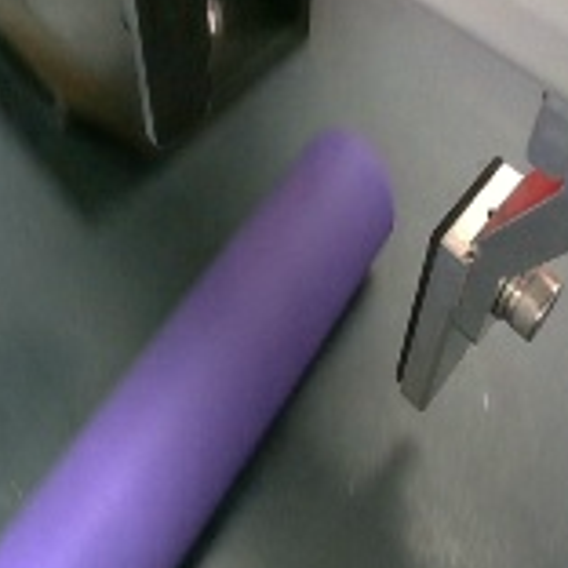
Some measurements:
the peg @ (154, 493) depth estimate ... 118 mm.
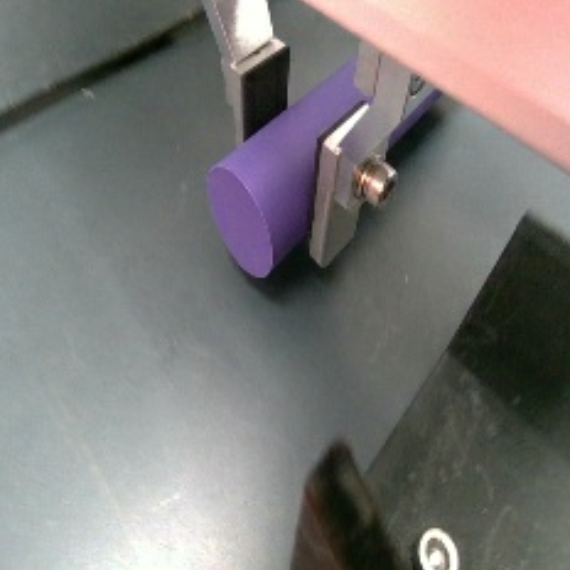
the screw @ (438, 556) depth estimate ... 96 mm.
